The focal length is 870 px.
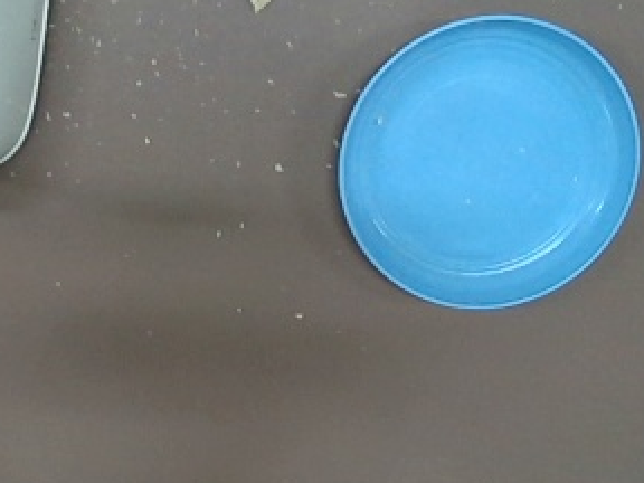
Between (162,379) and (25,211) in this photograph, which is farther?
(162,379)

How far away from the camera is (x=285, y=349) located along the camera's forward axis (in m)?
0.640

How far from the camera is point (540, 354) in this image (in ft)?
2.168

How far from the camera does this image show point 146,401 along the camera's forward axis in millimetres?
641

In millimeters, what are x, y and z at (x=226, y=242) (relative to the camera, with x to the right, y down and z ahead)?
(-68, 1, 614)

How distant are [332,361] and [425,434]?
9.3 cm

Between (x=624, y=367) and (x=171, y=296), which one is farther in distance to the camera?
(x=624, y=367)

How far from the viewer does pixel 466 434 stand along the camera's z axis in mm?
674

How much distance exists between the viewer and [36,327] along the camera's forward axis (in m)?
0.617

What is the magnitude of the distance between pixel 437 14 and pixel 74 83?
24.7 cm

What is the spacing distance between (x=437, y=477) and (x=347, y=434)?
0.255 ft

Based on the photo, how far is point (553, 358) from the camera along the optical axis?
663 mm

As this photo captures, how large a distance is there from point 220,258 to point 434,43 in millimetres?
206

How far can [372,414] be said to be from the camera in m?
0.662

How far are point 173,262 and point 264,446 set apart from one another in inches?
6.29

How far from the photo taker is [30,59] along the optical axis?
52.5 centimetres

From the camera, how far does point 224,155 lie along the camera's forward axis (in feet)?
1.956

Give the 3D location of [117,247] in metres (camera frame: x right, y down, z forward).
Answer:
(-0.146, 0.004, 0.606)

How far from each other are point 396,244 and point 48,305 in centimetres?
25.4

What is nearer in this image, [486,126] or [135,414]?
[486,126]

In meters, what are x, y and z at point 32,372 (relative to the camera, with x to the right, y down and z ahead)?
(-0.216, 0.098, 0.626)
